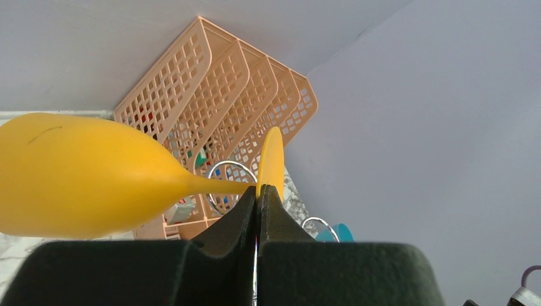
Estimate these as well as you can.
| point <14, 56> camera range | 32.1cm |
| point <356, 30> range from camera | 74.6cm |
| point <402, 109>-point <13, 28> closer to camera | point <13, 28> |
| proximity winner point <140, 278> vs point <458, 227> | point <140, 278> |
| depth at point <481, 194> | 71.7cm |
| point <481, 194> / point <402, 109> distance | 30.1cm |
